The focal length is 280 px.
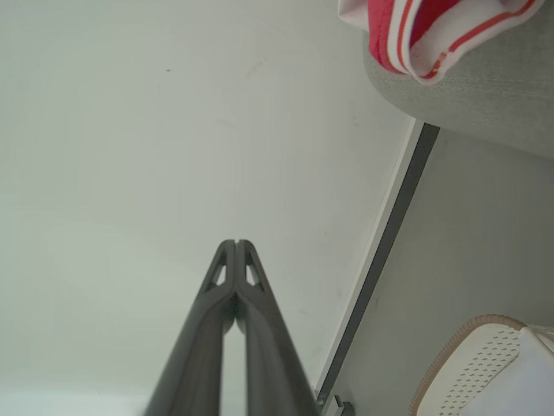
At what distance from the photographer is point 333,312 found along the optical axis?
2.793 feet

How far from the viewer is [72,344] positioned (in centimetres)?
73.9

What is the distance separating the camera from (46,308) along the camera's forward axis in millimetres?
678

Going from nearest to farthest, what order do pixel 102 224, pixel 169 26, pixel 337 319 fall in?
pixel 169 26, pixel 102 224, pixel 337 319

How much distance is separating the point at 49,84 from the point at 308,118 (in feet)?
1.699

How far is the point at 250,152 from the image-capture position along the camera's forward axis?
24.46 inches

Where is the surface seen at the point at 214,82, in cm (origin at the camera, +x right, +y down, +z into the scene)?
(-12.3, -24.5, 55.5)

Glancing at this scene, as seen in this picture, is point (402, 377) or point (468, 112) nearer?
point (468, 112)

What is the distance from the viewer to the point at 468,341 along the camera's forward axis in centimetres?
39.5

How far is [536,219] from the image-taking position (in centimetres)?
47.9

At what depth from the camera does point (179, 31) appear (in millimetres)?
511

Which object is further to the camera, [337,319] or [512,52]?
[337,319]

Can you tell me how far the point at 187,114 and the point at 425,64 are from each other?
0.501 meters

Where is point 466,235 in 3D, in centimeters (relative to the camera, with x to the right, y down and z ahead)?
(37.7, 5.6, 60.1)

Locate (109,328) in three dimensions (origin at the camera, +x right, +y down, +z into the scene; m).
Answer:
(-0.493, 0.355, 0.740)

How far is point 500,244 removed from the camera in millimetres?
532

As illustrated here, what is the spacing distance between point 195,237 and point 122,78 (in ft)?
1.214

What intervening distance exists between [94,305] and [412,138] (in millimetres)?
914

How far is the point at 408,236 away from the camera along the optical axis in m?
0.759

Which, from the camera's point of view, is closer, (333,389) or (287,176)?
(287,176)

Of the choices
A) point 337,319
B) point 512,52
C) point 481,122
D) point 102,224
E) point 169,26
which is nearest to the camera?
point 512,52

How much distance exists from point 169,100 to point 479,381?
0.717 meters

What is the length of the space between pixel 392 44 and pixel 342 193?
1.835 ft
